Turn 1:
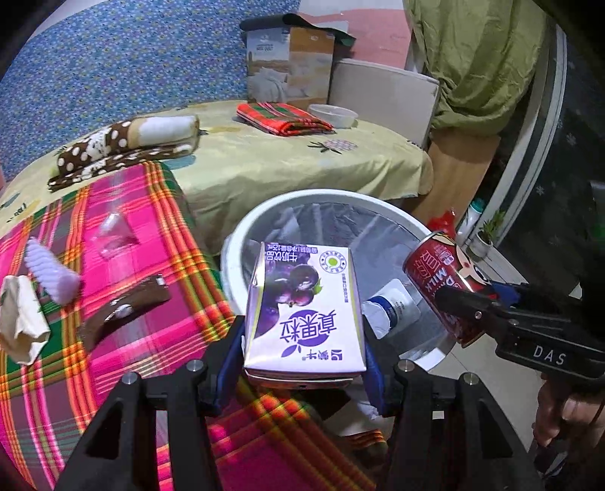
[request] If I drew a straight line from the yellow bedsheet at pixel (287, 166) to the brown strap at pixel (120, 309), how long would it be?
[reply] roughly 19.1 inches
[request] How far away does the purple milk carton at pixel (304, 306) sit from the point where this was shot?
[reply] roughly 3.9 inches
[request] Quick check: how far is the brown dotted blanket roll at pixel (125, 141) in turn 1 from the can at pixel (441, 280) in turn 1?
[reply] roughly 28.1 inches
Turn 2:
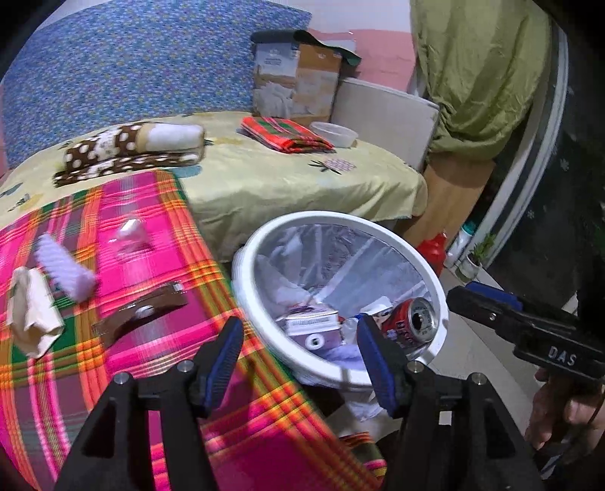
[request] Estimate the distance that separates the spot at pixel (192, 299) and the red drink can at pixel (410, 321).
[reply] roughly 7.8 inches
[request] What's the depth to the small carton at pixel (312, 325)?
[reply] roughly 8.2 inches
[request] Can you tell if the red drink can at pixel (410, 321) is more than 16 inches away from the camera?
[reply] no
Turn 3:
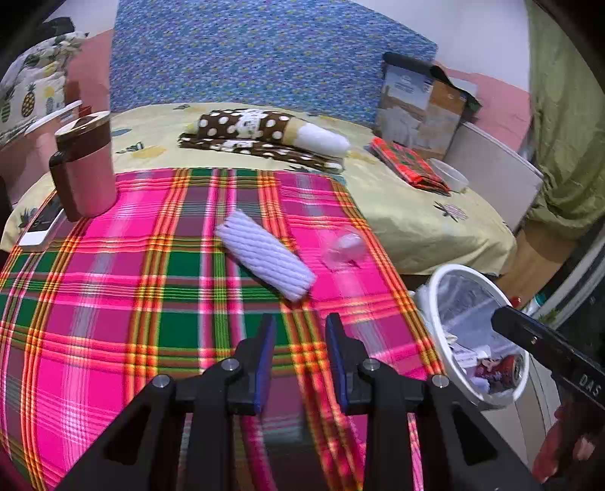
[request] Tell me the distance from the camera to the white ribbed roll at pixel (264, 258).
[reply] roughly 8.2 inches
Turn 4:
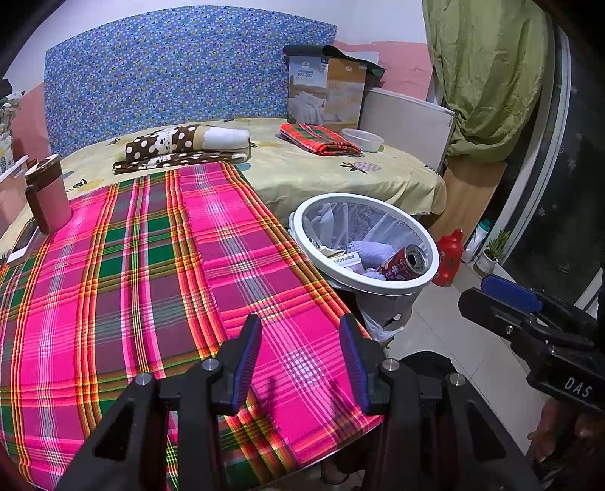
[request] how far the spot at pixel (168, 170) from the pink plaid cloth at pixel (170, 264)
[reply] roughly 11.6 inches
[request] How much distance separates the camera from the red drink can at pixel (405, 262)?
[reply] roughly 11.5 inches
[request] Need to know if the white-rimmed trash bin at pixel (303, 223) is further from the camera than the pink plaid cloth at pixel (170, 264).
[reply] yes
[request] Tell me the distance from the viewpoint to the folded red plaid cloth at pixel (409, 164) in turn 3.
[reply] roughly 31.1 inches
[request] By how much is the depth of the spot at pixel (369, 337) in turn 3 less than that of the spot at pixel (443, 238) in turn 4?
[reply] 30.1 inches
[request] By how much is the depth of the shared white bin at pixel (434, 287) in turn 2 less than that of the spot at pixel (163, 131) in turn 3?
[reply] 15.3 inches
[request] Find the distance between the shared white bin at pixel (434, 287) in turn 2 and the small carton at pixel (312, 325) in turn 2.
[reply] roughly 6.5 inches
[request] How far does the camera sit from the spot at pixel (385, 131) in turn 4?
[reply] roughly 45.0 inches
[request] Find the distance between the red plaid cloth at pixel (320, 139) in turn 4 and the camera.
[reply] roughly 35.5 inches
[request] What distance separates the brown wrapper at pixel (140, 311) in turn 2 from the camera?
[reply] roughly 5.8 inches
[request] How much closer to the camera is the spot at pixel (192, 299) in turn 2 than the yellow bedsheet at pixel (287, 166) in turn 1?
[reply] 13.5 inches
